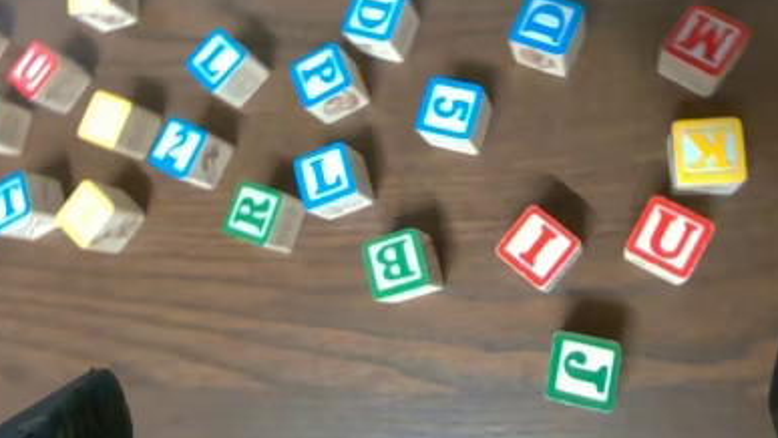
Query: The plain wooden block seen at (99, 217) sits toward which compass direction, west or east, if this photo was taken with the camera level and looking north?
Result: West
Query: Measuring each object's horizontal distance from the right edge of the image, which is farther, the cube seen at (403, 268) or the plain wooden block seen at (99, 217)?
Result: The plain wooden block
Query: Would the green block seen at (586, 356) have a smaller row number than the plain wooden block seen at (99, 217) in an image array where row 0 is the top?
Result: No
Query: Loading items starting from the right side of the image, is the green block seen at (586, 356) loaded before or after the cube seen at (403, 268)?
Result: Before
